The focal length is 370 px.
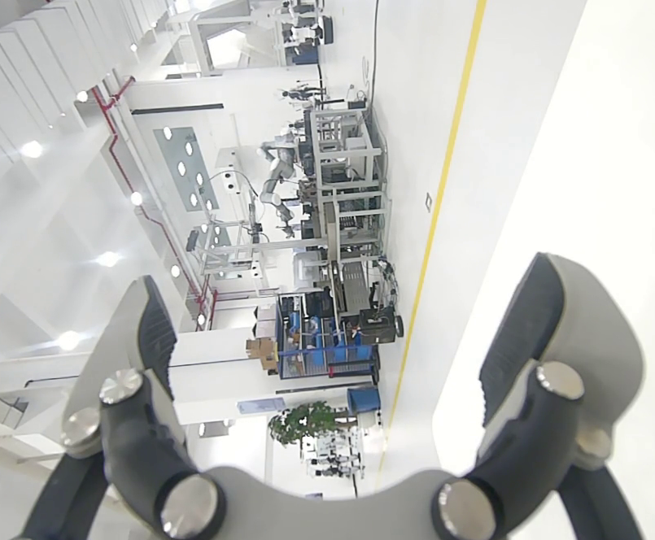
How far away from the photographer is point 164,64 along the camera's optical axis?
5778mm

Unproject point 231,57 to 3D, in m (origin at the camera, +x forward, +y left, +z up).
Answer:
(5.756, 1.570, 3.504)

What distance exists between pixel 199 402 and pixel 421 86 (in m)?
5.549

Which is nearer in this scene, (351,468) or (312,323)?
(312,323)

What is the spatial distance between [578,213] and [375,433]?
6.228 m

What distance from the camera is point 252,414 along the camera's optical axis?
6.138m

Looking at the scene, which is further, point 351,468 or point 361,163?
point 351,468

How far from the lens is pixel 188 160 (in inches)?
239.25

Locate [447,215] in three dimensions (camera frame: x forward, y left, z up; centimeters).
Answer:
(248.1, -82.9, 38.8)

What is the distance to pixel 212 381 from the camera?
6.030 m

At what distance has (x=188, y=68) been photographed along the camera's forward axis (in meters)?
5.709

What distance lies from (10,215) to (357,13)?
4.400 meters

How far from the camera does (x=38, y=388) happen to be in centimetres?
392.8

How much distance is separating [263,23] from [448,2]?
4.562m

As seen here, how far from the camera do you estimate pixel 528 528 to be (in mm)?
449

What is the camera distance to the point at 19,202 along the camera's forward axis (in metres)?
3.651

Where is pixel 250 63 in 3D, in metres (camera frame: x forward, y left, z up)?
(5.794, 1.271, 3.419)

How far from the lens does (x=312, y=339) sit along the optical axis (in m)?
5.601

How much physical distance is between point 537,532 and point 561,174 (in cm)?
40.1

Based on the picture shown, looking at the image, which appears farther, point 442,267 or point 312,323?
point 312,323

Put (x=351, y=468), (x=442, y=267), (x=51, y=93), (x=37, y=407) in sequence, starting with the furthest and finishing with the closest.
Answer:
(x=351, y=468)
(x=37, y=407)
(x=51, y=93)
(x=442, y=267)

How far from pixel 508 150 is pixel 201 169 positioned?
18.155 ft

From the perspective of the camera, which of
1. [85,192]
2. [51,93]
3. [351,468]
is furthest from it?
[351,468]
